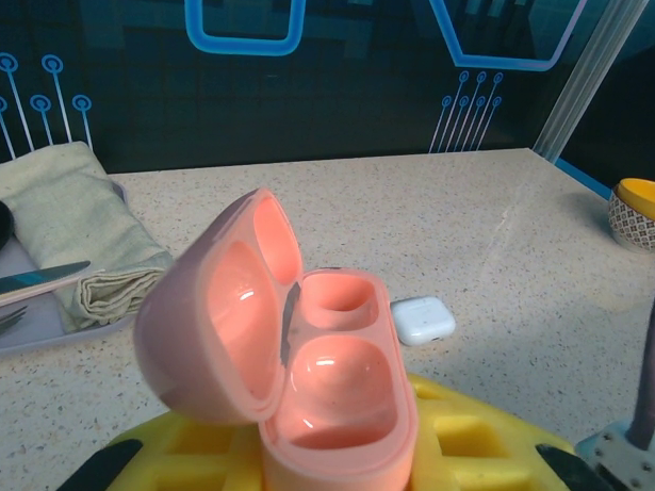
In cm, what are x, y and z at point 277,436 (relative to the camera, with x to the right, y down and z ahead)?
(-0.7, 2.7, 5.9)

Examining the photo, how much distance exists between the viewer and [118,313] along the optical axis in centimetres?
31.3

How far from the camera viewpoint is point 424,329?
36.2 cm

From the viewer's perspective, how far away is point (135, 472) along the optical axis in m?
0.060

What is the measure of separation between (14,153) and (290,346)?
51.0 centimetres

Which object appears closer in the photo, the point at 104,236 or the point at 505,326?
the point at 104,236

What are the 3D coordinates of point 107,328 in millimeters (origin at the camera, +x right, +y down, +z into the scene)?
(-172, 65, 322)

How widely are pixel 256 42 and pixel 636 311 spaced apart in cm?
53.0

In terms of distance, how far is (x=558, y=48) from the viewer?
2.224 feet

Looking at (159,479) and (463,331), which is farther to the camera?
(463,331)

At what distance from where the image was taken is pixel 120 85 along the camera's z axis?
1.460ft

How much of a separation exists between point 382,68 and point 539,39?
28.8 cm

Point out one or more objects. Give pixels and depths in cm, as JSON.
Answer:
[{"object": "closed case", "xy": [422, 320], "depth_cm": 36.9}, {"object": "charging case", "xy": [310, 363], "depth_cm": 6.9}]

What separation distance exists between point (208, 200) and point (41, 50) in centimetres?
21.2

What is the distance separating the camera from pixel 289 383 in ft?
0.214

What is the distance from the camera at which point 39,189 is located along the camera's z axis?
0.404 meters

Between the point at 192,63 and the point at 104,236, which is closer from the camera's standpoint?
the point at 104,236

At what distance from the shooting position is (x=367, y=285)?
88mm
